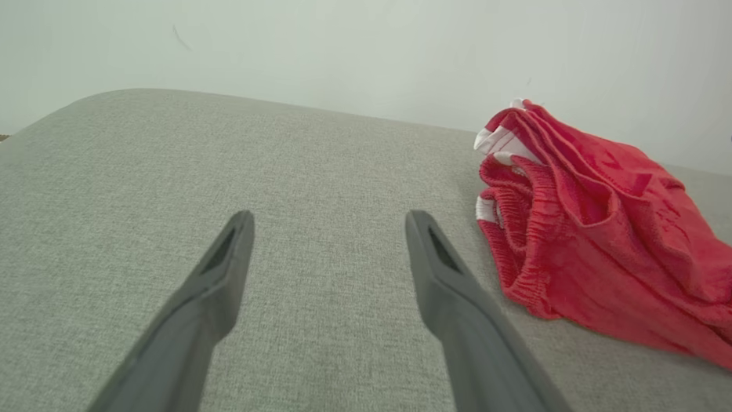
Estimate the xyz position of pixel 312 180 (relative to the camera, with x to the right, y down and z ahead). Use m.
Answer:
(-0.039, -0.018, 0.275)

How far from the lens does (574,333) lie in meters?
0.21

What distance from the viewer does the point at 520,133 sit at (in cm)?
23.8

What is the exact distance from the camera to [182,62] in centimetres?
52.5

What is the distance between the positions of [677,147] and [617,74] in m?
0.17

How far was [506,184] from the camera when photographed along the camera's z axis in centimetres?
24.1

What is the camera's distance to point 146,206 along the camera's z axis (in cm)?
22.7

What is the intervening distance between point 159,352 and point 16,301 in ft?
0.54

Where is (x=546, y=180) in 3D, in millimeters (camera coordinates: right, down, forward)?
(97, -14, 216)

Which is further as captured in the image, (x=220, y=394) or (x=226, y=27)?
(x=226, y=27)

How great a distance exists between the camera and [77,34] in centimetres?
49.6

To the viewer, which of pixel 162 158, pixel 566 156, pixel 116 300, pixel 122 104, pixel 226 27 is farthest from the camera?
pixel 226 27

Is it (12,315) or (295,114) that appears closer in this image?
(12,315)

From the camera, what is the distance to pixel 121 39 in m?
0.50

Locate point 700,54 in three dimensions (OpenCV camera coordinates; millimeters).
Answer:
(468, -212, 553)

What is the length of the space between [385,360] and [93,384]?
0.12 m

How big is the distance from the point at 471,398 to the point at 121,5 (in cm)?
62.8

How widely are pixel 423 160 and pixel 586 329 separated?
170mm

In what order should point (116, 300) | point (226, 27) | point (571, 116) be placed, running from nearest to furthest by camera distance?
point (116, 300)
point (226, 27)
point (571, 116)

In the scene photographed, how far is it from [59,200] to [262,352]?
6.73 inches

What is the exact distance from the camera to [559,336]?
0.21 meters

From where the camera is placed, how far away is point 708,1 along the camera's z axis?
515 mm

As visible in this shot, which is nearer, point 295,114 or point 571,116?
point 295,114
